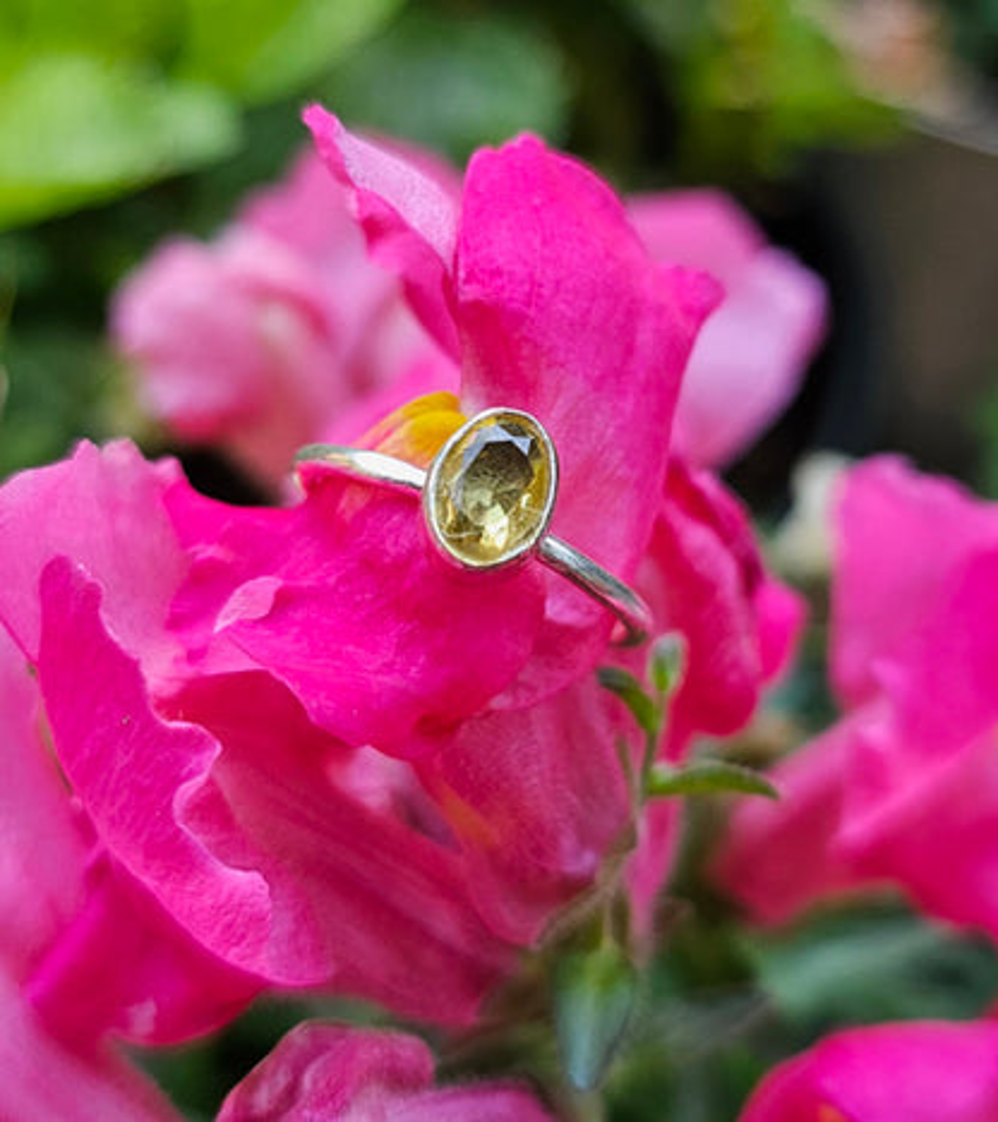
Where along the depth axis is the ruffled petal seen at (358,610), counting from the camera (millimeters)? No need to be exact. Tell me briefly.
It's about 127 millimeters away.
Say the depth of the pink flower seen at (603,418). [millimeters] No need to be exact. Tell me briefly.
Depth: 133 millimeters.
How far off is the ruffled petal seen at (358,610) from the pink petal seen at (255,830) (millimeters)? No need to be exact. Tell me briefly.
Straight line: 17 millimeters.
